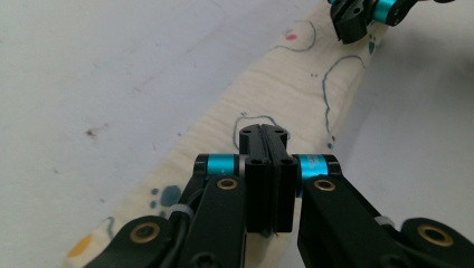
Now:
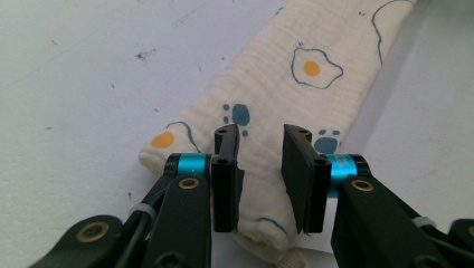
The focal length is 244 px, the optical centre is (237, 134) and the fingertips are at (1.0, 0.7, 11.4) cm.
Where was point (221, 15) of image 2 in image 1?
[182, 82]
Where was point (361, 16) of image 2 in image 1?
[313, 77]
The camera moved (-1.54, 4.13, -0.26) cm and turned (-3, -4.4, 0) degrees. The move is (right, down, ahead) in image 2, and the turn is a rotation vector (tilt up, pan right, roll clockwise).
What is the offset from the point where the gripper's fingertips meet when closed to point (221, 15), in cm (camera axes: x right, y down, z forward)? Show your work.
Match in image 1: (182, 82)
Lens distortion: small
Corrected for the turn = (182, 82) rotated by (3, 4.4, 0) degrees = (201, 69)
Shift in y = 69 − 15 = 54 px
Pixels from centre = 69 − 134 = -65 px
Depth = (focal length × move down − pixels from centre × move ahead) ÷ shift = (244 × 4.13 − (-65) × (-0.26)) ÷ 54 = (1007.72 − 16.9) ÷ 54 = 990.82 ÷ 54 = 18.3 cm
Right of the camera = (x − centre x) × depth ÷ focal length = (221 − 237) × 18.3 ÷ 244 = -1.2 cm
Down from the camera = (y − centre y) × depth ÷ focal length = (15 − 134) × 18.3 ÷ 244 = -8.9 cm
From the fingertips = (right, down, depth) − fingertips = (-1.2, -8.9, 18.3) − (1.0, 0.7, 11.4) = (-2.2, -9.6, 6.9) cm
Between the fingers? no
